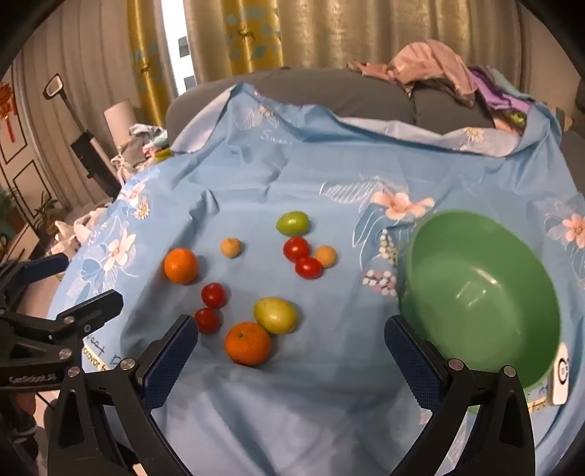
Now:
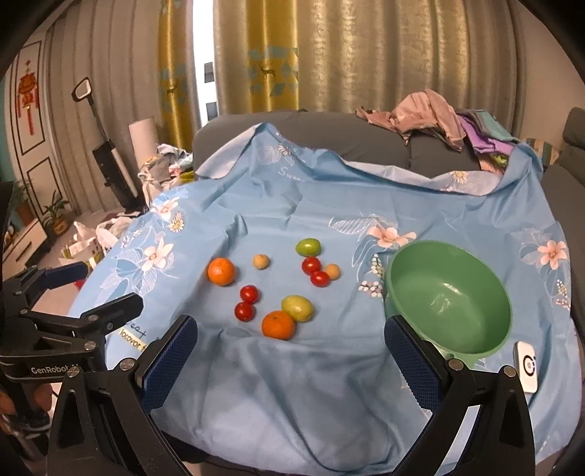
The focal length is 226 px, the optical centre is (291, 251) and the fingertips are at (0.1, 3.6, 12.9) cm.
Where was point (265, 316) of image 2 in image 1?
[229, 331]
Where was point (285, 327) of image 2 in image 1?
[256, 348]
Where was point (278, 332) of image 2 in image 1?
[247, 356]
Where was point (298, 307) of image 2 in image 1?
[276, 316]
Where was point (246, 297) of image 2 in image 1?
[210, 300]
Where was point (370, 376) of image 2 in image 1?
[380, 418]
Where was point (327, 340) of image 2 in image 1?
[317, 366]
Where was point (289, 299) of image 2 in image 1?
[262, 305]
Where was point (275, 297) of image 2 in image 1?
[248, 296]
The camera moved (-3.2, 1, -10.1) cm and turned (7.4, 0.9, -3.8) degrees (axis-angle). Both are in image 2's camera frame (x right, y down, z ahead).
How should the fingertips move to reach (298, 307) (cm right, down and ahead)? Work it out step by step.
Same point in image 1: (276, 316)
Lens distortion: small
With the camera's turn undone = (276, 316) rotated by (-7.4, -0.9, 3.8) degrees = (266, 348)
Parallax in y = 348 - 307 = 41 px
Pixels from centre = 348 - 251 = 97 px
Depth = (focal length × move down - pixels from centre × move ahead) / parallax = (226 × 1 - 97 × (-10.1)) / 41 = (226 - (-979.7)) / 41 = 1205.7 / 41 = 29.4 cm
Right of the camera ≈ 1.0 cm
Down from the camera ≈ 7.5 cm
Offset = (right, down, depth) - fingertips = (1.0, 7.5, 29.4) - (0.1, 3.6, 12.9) = (0.9, 3.9, 16.5) cm
Between the fingers? no
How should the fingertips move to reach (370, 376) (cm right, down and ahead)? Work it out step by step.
Same point in image 1: (380, 418)
Lens distortion: too large to triangulate
Depth by eye ≈ 21.8 cm
Right of the camera ≈ 9.1 cm
Down from the camera ≈ 14.3 cm
Offset = (right, down, depth) - fingertips = (9.1, 14.3, 21.8) - (0.1, 3.6, 12.9) = (9.0, 10.7, 8.9) cm
Between the fingers? no
